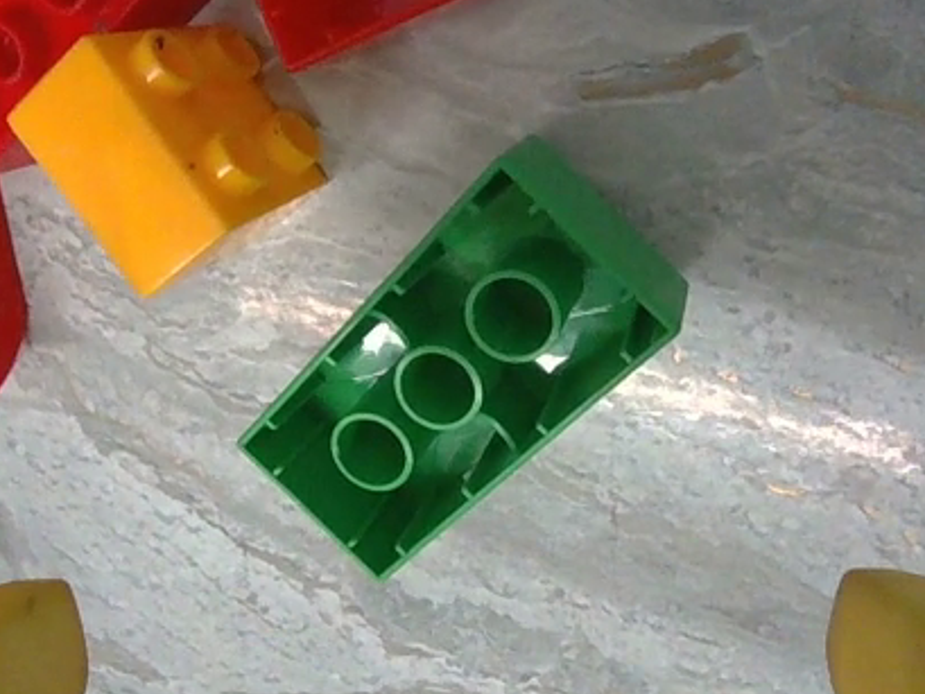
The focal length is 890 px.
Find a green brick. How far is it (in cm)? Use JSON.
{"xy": [532, 297], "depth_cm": 12.7}
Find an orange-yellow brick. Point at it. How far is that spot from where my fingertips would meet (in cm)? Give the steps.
Where the fingertips would meet: at (458, 620), depth ≈ 9.3 cm
Orange-yellow brick: at (157, 132), depth ≈ 11.5 cm
Ahead = object depth − fingertip depth = 11.5 − 9.3 = 2.2 cm
Right of the fingertips ≈ -3.9 cm
Down from the fingertips ≈ -5.5 cm
Distance = √(ahead² + right² + down²) = √(2.2² + (-3.9)² + (-5.5)²) = 7.1 cm
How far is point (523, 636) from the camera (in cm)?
16.1
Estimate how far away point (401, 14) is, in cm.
10.8
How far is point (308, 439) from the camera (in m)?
0.142
